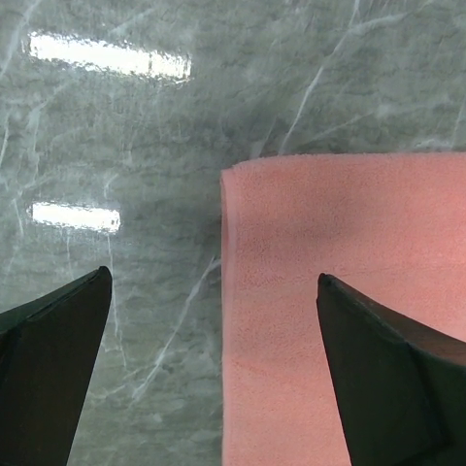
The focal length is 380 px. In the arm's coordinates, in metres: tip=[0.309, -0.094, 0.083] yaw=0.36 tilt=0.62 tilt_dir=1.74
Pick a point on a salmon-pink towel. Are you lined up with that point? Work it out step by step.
Salmon-pink towel: at (433, 233)
Where the gripper would land if lowered straight down: (202, 232)
Gap right in the image: about 0.139 m
Gap up in the image: about -0.003 m
Image right, in the arm's axes = (cos(yaw), sin(yaw)) = (cos(0.36), sin(0.36)) = (0.936, 0.352)
Image up, in the arm's axes = (-sin(yaw), cos(yaw)) = (-0.352, 0.936)
Move = gap right * image right + gap up * image up = 0.139 * (0.936, 0.352) + (-0.003) * (-0.352, 0.936) = (0.131, 0.046) m
Goal = tip + move = (0.309, -0.094) + (0.131, 0.046) = (0.440, -0.048) m
Distance to move = sqrt(0.131^2 + 0.046^2) = 0.139 m
Lined up (within 0.02 m)? 0.139 >= 0.02, so no
